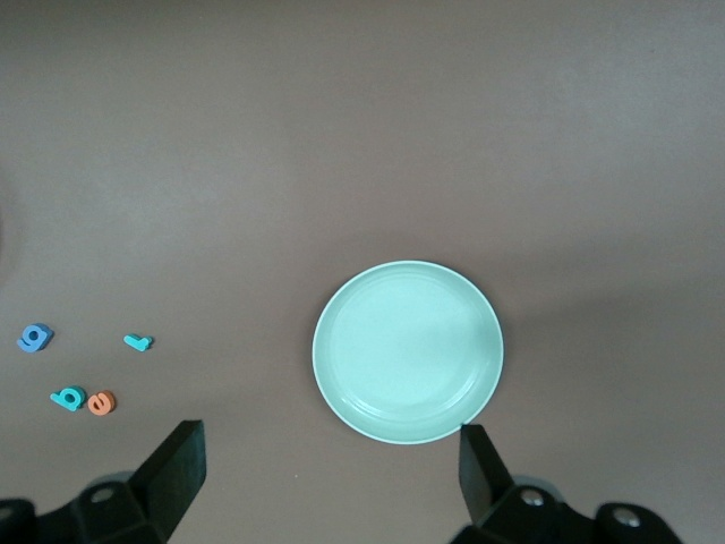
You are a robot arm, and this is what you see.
How far away does the green plate at (x=408, y=353) sit from the point where this was shot? Give it in m. Digits only.

0.474

Find the depth of pixel (x=176, y=50). Give it in m. Digits only.

0.438

Estimate how far from the lens pixel (x=509, y=164) is. Give it in m. Digits only.

0.448

